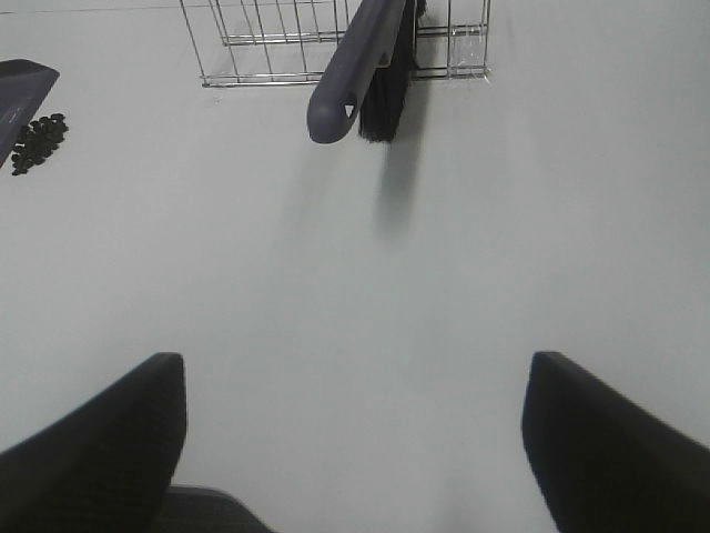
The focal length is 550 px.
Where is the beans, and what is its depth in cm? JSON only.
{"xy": [39, 141], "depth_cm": 54.8}
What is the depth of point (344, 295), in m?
0.407
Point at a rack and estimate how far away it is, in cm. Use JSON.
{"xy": [255, 43], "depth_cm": 63.0}
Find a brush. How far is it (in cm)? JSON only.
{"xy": [355, 68], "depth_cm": 35.4}
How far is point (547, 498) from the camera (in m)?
0.111
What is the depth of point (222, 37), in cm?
63.9
